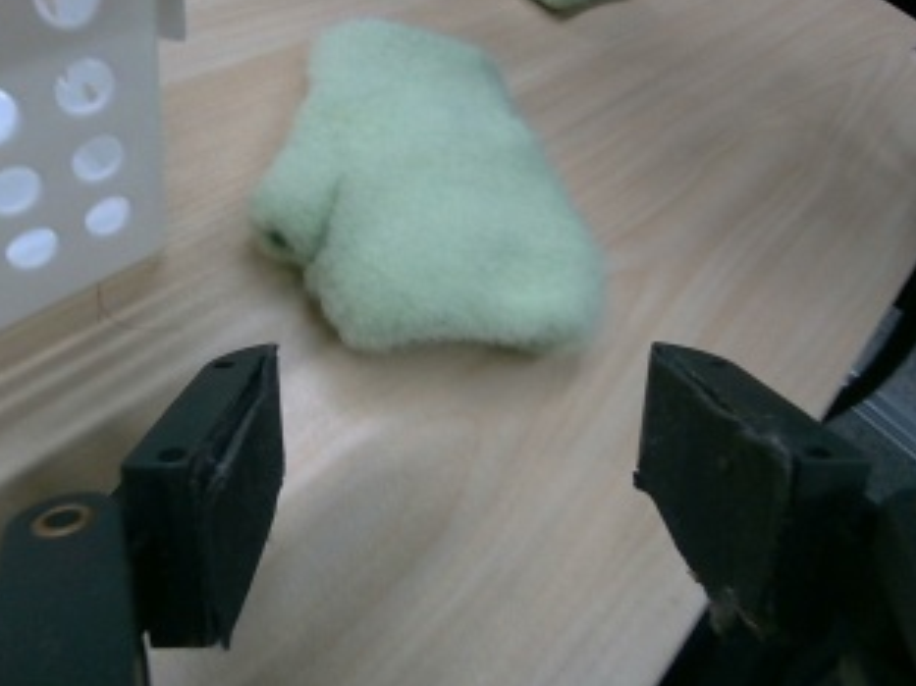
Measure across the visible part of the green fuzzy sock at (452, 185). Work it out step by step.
Real size ≈ 7.3 cm
Opposite edges: (260, 185), (558, 185)
Size in the image = 558 - 260 = 298 px
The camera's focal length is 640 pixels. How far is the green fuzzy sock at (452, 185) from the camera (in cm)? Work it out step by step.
Depth = focal length · real size / size in the image = 640 · 7.3 / 298 = 15.7 cm
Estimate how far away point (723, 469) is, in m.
0.078
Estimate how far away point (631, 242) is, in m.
0.193
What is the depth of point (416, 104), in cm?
16.7
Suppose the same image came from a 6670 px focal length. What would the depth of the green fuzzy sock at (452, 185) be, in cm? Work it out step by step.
Depth = focal length · real size / size in the image = 6670 · 7.3 / 298 = 163.4 cm
